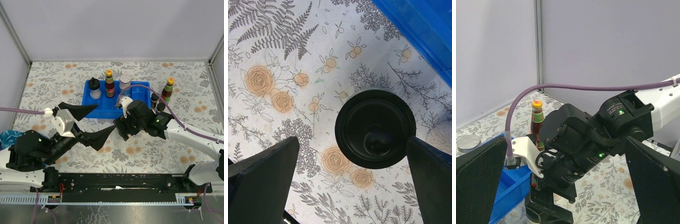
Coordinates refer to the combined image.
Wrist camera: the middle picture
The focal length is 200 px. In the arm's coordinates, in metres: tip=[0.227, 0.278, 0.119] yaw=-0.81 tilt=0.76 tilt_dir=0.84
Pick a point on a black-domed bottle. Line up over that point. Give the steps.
Black-domed bottle: at (375, 128)
Going straight down, the gripper lands at: (351, 138)
Offset right in the picture ≈ 0.017 m
Offset up in the picture ≈ 0.008 m
Picture right, in the arm's axes = (cos(yaw), sin(yaw)) = (cos(-0.81), sin(-0.81)) = (0.689, -0.724)
Picture up, in the arm's axes = (-sin(yaw), cos(yaw)) = (0.724, 0.689)
Move = offset right × picture right + offset up × picture up = 0.017 × (0.689, -0.724) + 0.008 × (0.724, 0.689) = (0.018, -0.007) m
Target = tip + move = (0.227, 0.278) + (0.018, -0.007) = (0.245, 0.271) m
Distance to move = √(0.018² + (-0.007)²) = 0.019 m
Lined up already (within 0.02 m)? 0.019 < 0.02, so yes
